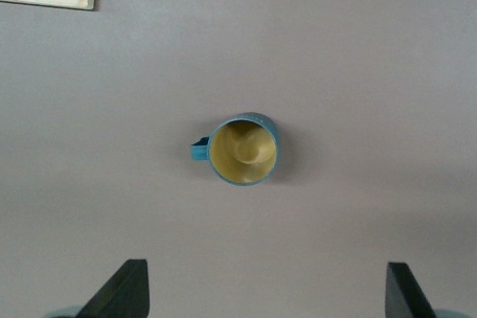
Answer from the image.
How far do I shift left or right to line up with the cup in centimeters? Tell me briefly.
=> 6.6 centimeters to the left.
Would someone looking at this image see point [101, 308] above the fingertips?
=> No.
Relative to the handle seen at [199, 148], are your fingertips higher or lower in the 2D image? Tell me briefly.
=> In the 2D image, the fingertips appear lower than the handle seen at [199, 148].
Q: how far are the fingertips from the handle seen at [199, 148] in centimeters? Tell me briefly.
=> 34.4 centimeters.
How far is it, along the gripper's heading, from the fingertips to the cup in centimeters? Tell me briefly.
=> Approx. 40.5 centimeters.
